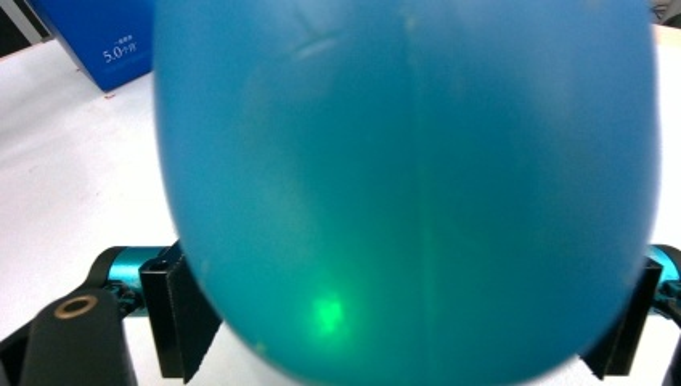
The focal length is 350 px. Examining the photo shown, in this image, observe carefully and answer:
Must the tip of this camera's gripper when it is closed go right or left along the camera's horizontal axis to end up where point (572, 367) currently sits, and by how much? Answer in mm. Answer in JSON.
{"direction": "right", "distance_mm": 89}

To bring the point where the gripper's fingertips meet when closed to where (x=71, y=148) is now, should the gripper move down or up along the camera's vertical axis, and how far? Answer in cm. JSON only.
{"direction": "up", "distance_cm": 4.5}

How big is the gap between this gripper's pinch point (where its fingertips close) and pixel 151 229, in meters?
0.178

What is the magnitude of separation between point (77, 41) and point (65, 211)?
182mm

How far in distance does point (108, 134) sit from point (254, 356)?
254 millimetres

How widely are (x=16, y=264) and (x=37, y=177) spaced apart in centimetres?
9.0

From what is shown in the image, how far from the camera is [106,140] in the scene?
0.304 meters

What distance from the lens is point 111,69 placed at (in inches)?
13.99

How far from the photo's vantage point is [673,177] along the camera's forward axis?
21.2cm

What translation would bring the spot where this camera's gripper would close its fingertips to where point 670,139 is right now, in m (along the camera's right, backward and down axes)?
(0.212, -0.120, -0.042)

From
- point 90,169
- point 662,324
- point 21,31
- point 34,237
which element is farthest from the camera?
point 21,31

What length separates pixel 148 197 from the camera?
0.250m

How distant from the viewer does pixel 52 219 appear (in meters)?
0.247

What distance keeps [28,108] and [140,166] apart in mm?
201

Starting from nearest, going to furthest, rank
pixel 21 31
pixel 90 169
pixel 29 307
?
pixel 29 307 → pixel 90 169 → pixel 21 31

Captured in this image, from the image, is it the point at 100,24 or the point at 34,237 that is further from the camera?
the point at 100,24

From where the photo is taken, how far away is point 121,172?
27.2 cm

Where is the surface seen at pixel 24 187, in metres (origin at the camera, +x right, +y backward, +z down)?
(-0.250, -0.275, -0.004)

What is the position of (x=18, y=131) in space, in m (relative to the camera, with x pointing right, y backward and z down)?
(-0.308, -0.333, -0.059)

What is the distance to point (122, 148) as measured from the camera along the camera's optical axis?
11.51 inches

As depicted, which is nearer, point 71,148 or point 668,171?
point 668,171

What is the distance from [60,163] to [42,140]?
0.165 ft

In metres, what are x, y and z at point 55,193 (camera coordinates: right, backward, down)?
(-0.217, -0.265, 0.001)

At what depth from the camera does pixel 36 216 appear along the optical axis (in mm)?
251

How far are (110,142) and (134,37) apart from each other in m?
0.126

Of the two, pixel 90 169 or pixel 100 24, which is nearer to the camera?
pixel 90 169

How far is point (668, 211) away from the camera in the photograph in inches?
7.76
